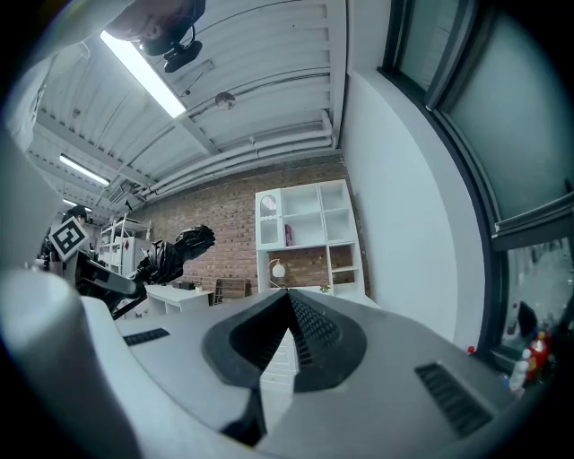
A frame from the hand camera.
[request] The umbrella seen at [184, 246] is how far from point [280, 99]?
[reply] Approx. 6.2 ft
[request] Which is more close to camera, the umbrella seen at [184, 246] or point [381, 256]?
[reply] The umbrella seen at [184, 246]
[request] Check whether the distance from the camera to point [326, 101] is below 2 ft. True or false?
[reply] False
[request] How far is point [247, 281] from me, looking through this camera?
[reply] Approx. 5.1 ft
